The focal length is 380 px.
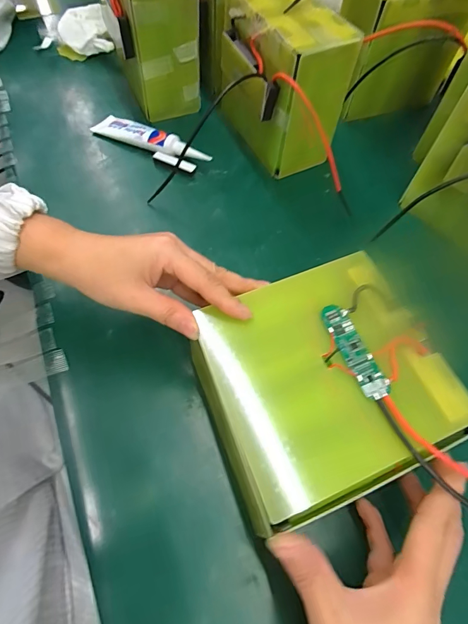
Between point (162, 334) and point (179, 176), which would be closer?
point (162, 334)

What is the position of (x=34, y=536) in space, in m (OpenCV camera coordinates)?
(-0.160, 0.177, 0.329)

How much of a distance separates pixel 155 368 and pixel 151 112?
326mm

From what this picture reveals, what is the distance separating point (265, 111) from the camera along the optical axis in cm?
36.2

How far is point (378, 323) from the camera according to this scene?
0.869ft

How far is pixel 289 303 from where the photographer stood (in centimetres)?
27.0

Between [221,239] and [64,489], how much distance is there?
11.85 inches

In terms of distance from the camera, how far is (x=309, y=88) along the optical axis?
336 millimetres

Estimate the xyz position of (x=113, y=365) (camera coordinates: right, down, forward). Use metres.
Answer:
(-0.101, 0.042, 0.326)

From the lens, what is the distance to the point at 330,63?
328mm

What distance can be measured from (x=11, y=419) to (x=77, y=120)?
0.36m

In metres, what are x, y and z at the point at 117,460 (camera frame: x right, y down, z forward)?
(-0.085, 0.106, 0.291)

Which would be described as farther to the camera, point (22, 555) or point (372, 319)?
point (22, 555)

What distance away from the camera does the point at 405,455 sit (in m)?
0.23

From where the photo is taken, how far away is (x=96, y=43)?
49.4cm

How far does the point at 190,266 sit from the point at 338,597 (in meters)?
0.19

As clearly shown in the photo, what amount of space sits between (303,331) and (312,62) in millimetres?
242

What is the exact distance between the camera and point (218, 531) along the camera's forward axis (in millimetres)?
275

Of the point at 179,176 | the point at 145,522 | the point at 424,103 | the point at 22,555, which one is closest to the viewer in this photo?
the point at 145,522

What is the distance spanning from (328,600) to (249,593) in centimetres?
8.7

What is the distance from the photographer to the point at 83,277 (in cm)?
25.9

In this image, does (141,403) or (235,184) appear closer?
(141,403)

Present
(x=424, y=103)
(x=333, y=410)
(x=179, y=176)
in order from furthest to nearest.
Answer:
1. (x=424, y=103)
2. (x=179, y=176)
3. (x=333, y=410)
